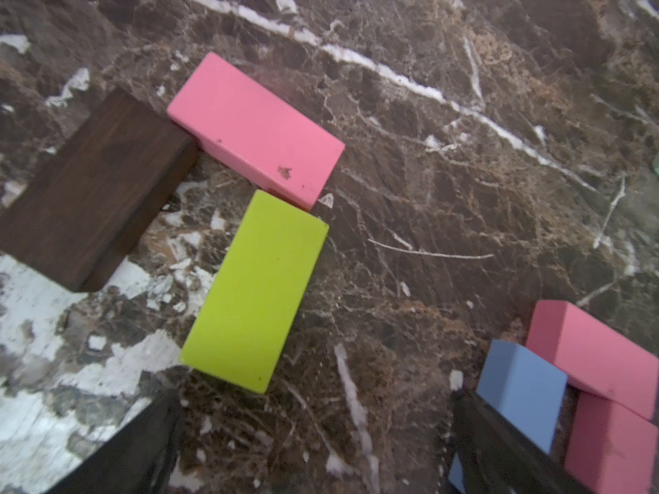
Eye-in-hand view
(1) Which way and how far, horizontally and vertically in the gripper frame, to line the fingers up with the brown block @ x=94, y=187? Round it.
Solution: left 7 cm, up 6 cm
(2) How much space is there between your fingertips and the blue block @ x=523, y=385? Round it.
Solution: 9 cm
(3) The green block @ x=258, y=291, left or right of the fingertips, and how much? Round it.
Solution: left 2 cm
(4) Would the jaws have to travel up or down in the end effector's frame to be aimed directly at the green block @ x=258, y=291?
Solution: up
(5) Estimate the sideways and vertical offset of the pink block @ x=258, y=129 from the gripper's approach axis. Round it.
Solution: left 2 cm, up 8 cm
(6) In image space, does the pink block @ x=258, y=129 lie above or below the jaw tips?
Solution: above
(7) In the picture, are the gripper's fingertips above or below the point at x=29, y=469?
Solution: above
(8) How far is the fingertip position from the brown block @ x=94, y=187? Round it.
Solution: 10 cm
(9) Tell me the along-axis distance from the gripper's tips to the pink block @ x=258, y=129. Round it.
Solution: 5 cm
